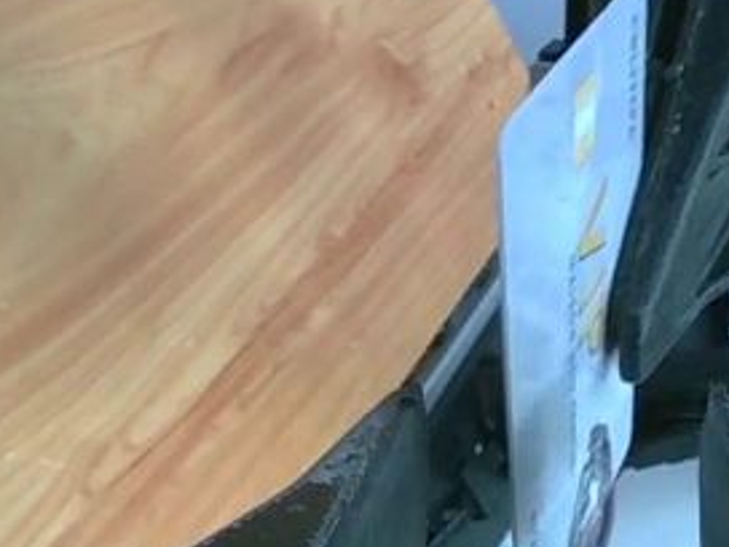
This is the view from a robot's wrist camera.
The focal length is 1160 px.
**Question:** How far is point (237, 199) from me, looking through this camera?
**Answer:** The camera is 50.0 cm from point (237, 199).

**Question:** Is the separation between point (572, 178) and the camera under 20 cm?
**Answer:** Yes

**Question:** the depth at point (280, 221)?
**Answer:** I'd say 52.0 cm.

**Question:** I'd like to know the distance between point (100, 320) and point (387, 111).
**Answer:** Approximately 24.2 cm.

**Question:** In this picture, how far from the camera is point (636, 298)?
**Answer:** The camera is 16.3 cm from point (636, 298).

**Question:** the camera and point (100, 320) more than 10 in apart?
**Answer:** Yes

